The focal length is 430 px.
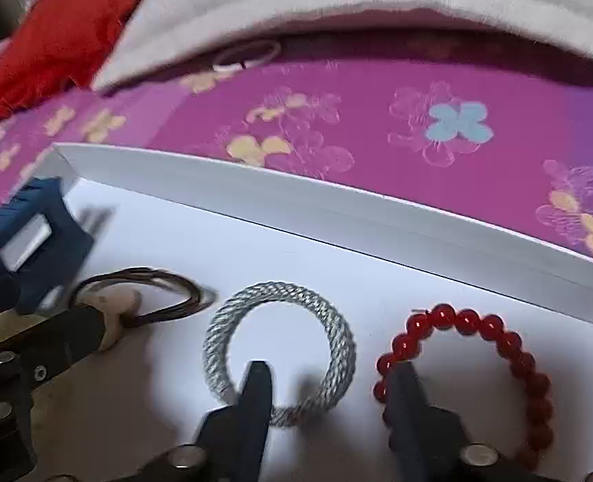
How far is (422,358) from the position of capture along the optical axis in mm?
143

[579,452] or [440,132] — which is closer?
[579,452]

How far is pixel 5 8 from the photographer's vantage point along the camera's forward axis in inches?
46.63

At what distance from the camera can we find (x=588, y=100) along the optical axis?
0.641 ft

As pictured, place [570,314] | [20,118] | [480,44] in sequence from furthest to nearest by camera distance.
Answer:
[20,118]
[480,44]
[570,314]

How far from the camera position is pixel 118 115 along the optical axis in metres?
0.309

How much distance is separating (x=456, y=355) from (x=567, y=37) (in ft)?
0.596

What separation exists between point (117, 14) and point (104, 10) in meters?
0.020

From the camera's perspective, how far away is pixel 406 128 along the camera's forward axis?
0.715 feet

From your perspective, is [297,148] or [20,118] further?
[20,118]

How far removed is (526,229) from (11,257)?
29.7cm

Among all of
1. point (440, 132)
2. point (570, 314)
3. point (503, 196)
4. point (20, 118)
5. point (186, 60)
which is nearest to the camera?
point (570, 314)

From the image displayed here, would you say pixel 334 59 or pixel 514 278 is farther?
pixel 334 59

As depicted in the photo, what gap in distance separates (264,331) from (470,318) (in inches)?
3.13

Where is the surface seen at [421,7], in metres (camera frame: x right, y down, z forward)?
(0.067, -0.131, 0.206)

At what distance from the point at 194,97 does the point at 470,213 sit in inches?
8.28

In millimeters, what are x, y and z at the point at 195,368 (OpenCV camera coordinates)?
(-42, 52, 166)

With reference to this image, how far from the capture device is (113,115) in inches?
12.19

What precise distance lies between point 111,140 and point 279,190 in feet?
0.602

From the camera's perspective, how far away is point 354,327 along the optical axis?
0.519ft

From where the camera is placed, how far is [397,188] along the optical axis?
195mm

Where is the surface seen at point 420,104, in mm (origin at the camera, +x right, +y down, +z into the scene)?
(69, -78, 227)

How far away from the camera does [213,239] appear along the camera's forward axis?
0.203m
